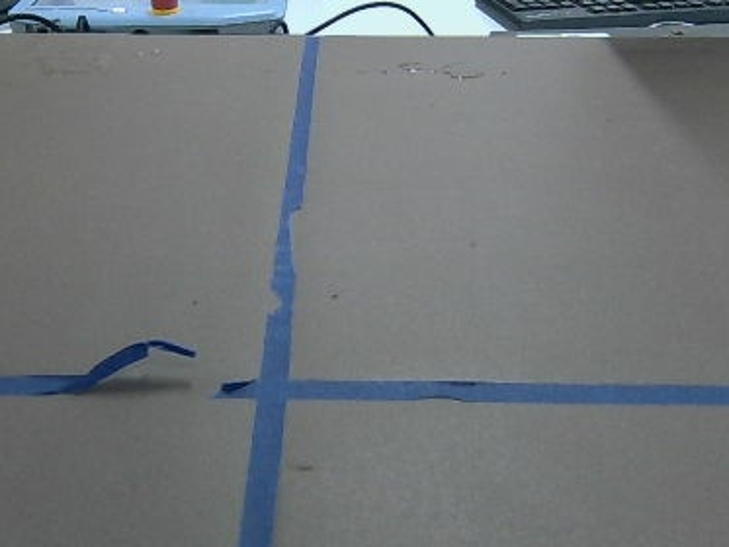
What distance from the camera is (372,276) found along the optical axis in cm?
37.2

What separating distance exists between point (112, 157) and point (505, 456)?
276mm

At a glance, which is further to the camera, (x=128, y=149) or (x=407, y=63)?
(x=407, y=63)

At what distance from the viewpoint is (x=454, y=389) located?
1.024ft

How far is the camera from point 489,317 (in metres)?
0.35

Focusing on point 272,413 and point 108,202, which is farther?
point 108,202

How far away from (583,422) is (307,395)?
0.297 feet

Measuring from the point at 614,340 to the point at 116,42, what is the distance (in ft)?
1.43

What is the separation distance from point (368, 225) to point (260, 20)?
0.60 metres

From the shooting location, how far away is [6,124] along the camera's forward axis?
497 mm

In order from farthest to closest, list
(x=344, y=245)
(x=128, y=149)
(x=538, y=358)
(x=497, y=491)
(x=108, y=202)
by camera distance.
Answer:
(x=128, y=149)
(x=108, y=202)
(x=344, y=245)
(x=538, y=358)
(x=497, y=491)

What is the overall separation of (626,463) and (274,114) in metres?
0.31

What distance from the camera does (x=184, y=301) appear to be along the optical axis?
1.154 ft

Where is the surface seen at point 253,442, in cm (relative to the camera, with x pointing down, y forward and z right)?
(5.3, 28.5, -3.5)

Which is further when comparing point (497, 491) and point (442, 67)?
point (442, 67)

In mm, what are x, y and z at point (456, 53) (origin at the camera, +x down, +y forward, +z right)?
(-151, 621, 63)

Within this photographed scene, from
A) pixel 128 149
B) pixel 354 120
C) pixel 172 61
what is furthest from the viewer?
pixel 172 61

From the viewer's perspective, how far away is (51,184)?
17.11 inches

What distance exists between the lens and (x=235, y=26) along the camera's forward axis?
3.082ft

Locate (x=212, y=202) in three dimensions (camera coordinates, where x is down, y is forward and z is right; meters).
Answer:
(-0.034, 0.424, -0.072)

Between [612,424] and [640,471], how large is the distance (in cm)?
2.1

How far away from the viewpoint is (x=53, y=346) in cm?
32.4

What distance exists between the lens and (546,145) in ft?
1.61
